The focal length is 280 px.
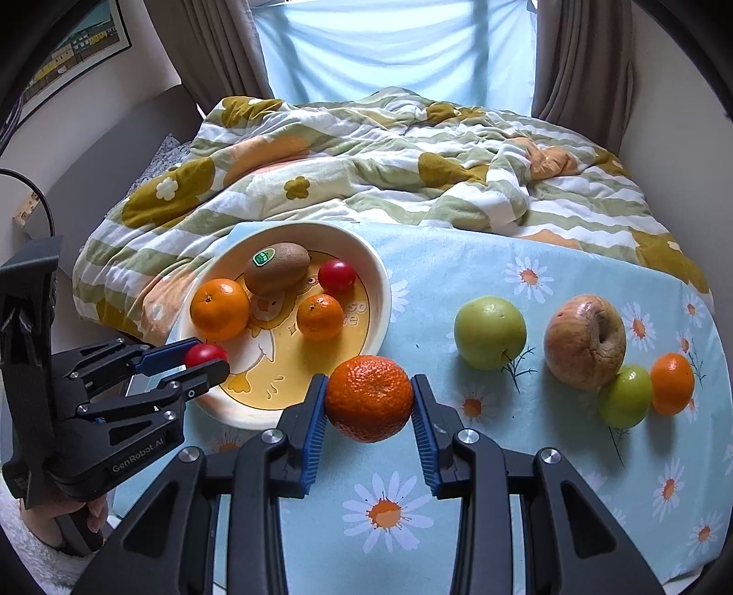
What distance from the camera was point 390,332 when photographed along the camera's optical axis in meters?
0.234

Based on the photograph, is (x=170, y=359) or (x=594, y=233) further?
(x=594, y=233)

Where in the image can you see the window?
(393, 50)

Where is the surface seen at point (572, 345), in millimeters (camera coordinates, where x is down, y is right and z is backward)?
(22, 137, -151)

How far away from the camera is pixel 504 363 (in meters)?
0.184

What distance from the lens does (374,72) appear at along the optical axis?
98.0 cm

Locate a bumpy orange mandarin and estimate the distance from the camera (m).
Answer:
[369, 397], 0.098 m

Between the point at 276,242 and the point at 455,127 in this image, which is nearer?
the point at 276,242

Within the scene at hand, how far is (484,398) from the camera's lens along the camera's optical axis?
0.195m

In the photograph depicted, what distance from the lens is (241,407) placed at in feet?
0.662

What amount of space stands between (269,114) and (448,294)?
0.869 m

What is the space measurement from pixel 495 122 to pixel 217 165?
920 mm

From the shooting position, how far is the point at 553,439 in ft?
0.547

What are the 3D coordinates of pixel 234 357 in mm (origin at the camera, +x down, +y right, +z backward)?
(40, -120, -233)

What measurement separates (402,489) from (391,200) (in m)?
0.582

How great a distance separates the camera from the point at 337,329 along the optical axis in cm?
21.6

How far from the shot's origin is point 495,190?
469 millimetres

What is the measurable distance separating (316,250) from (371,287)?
7.9 cm

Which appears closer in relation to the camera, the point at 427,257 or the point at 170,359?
the point at 170,359
